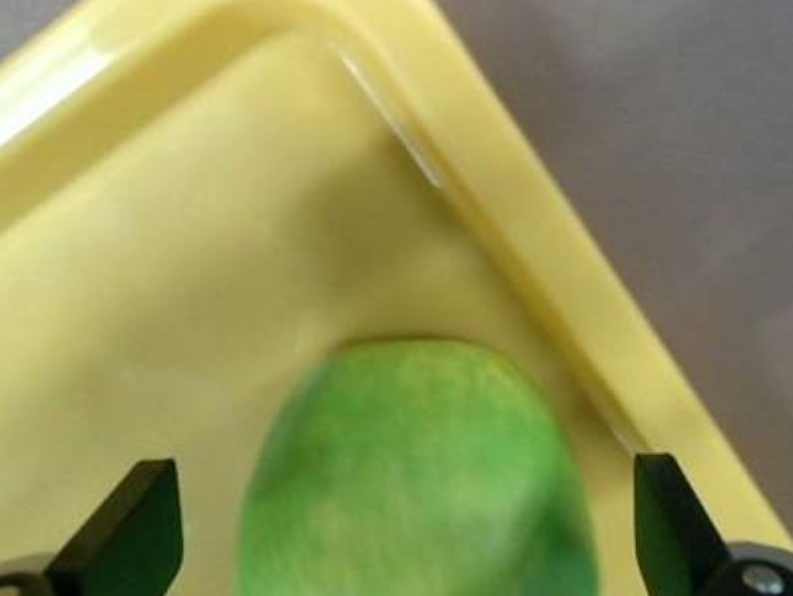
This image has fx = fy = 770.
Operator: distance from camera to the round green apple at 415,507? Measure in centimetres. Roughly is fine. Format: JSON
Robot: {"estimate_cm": 14}
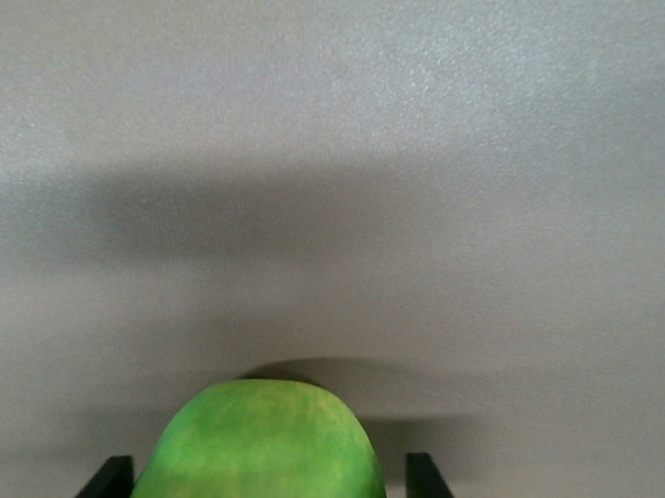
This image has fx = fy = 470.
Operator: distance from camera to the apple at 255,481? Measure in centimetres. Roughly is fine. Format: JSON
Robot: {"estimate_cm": 11}
